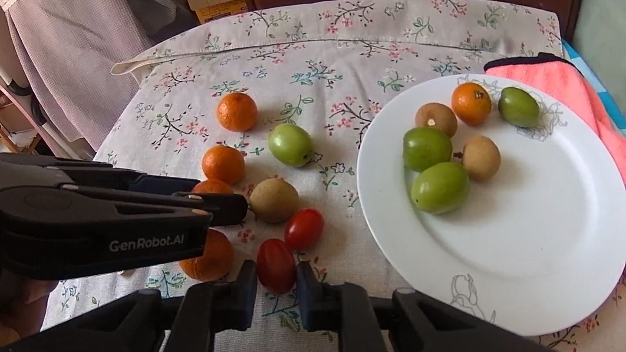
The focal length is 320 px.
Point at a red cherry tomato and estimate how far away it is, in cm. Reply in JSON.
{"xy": [275, 265], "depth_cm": 14.0}
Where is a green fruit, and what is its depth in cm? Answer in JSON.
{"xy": [291, 145], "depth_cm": 21.3}
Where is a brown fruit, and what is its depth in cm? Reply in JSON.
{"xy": [275, 200], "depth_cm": 18.9}
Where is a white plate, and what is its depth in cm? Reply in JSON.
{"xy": [539, 248], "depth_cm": 13.8}
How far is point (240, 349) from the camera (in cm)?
16.0
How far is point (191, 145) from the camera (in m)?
0.269
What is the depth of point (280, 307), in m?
0.170
